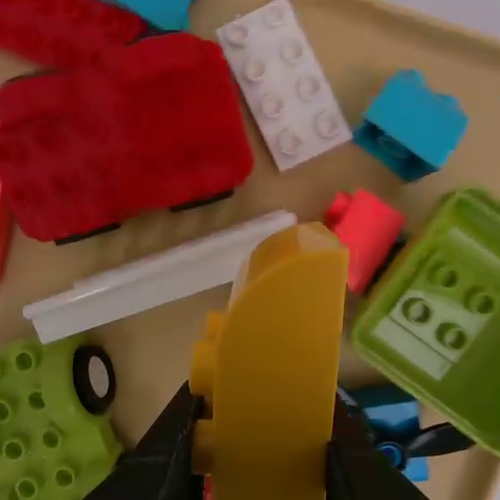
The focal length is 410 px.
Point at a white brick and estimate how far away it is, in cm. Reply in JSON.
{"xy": [283, 84], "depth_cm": 16.5}
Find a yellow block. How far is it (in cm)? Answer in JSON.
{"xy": [283, 355], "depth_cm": 6.0}
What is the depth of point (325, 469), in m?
0.066
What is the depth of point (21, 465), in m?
0.164
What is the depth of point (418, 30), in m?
0.167
